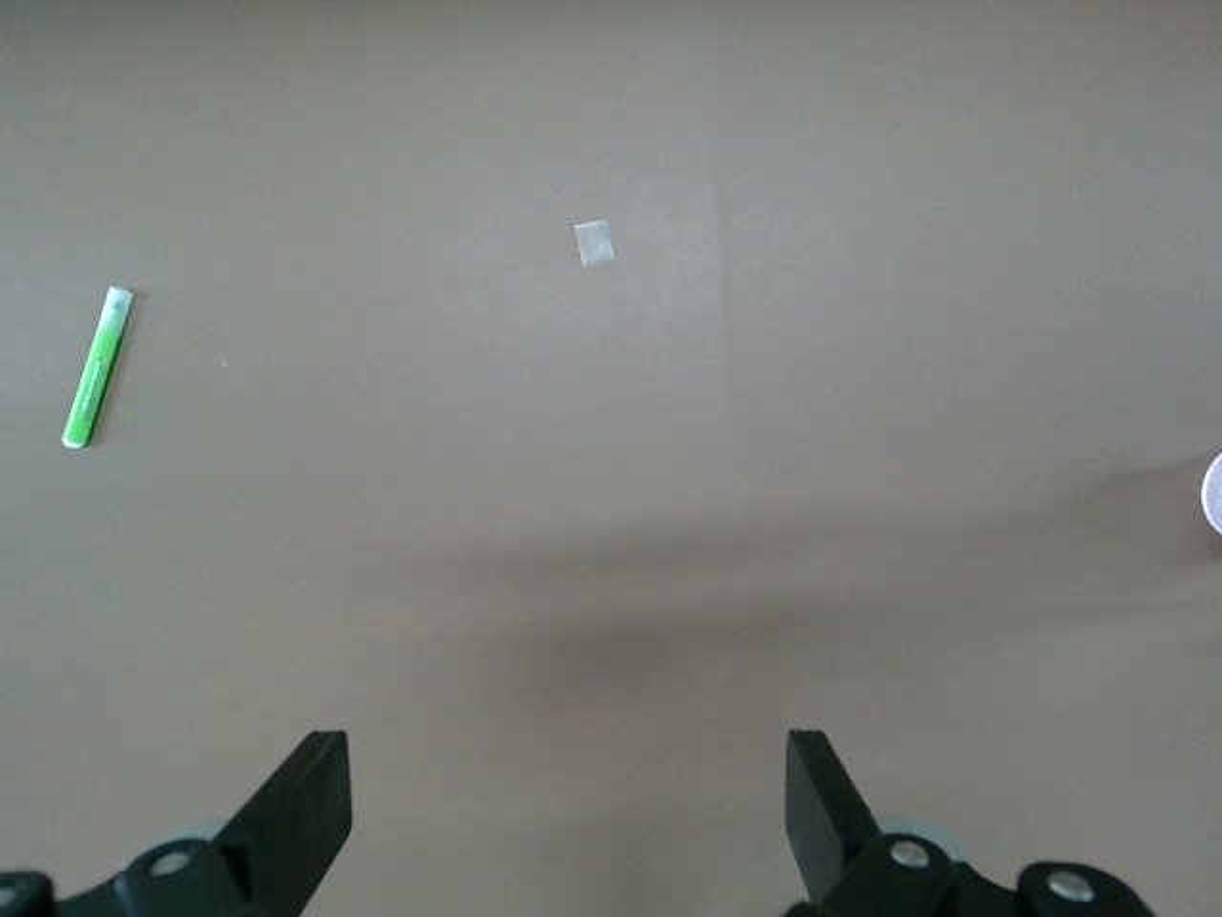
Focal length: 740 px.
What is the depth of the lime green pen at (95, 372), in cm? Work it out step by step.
Real span ≈ 13.0 cm
Edge pixels: (72, 448), (122, 290)
Apparent span = √((122 - 72)² + (448 - 290)²) = 166 px
Depth = focal length · real span / apparent span = 740 · 13.0 / 166 = 58.0 cm
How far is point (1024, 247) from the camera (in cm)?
51.5
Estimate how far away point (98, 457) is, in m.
0.575
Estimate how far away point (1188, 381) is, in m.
0.523
